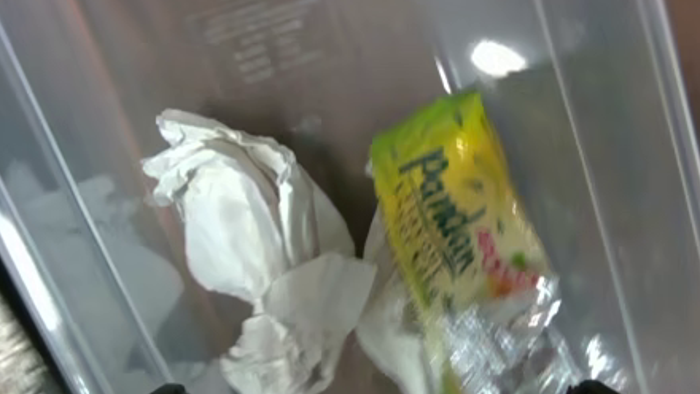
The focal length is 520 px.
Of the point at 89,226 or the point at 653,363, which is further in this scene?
the point at 653,363

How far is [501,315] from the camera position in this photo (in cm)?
16.6

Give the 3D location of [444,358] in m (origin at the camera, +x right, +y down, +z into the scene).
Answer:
(0.030, 0.051, 0.160)

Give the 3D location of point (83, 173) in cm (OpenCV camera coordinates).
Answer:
(-8.9, -0.7, 17.7)

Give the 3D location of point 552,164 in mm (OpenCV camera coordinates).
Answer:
(84, -13, 211)

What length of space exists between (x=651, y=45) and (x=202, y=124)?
18.7cm

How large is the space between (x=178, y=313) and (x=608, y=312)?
179 millimetres

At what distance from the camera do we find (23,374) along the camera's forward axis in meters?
0.17

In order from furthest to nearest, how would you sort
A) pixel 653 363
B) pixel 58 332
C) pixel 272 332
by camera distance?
pixel 653 363 → pixel 58 332 → pixel 272 332

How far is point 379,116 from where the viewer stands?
0.642 ft

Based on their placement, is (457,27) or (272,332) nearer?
(272,332)

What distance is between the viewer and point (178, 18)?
180mm

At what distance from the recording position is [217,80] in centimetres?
18.4

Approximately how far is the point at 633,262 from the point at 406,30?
141mm

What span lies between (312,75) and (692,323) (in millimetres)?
206

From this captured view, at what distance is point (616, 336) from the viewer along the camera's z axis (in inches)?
8.74

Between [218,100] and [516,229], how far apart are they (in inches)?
4.37

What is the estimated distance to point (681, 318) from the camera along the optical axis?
0.749ft

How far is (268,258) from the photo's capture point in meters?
0.16

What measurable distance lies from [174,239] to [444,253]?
94 mm

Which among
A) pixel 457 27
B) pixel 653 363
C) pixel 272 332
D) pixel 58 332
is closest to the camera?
pixel 272 332

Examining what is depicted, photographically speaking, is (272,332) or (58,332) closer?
(272,332)

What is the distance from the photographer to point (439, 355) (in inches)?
6.31
